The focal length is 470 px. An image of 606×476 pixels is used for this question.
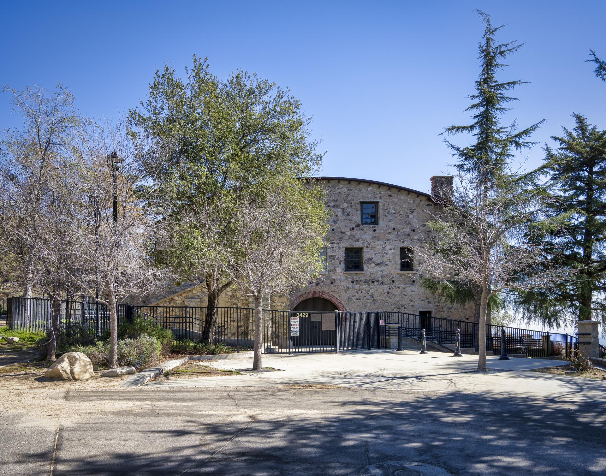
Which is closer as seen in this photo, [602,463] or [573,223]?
[602,463]

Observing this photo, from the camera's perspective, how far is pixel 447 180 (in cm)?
2841

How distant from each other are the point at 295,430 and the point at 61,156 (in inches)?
478

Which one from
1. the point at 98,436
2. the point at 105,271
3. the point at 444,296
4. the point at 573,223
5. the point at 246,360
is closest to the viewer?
the point at 98,436

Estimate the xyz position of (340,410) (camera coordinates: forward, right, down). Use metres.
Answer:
(8.30, 0.66, 3.03)

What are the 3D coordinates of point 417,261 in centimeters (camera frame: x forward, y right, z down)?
(2427, 589, 119)

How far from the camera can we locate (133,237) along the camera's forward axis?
1244 cm

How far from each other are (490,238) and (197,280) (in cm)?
1016

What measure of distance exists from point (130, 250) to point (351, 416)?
7569mm

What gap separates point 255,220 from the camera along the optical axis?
15.1 meters

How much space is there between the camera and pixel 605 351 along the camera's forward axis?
17859 millimetres

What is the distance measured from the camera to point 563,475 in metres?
5.08

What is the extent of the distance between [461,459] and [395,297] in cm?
2221

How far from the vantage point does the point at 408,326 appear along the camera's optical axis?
25.9 meters

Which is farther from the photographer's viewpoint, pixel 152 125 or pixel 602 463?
pixel 152 125

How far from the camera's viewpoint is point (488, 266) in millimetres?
13039

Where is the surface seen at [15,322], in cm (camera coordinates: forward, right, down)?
(2145, -1304, 385)

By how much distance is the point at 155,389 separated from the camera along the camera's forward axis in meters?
10.4

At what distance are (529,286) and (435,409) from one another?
690 cm

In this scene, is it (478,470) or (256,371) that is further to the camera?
(256,371)

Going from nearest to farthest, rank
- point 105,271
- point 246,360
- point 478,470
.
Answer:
point 478,470 → point 105,271 → point 246,360

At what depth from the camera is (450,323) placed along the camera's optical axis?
26.4 meters

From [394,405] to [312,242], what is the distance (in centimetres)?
1004
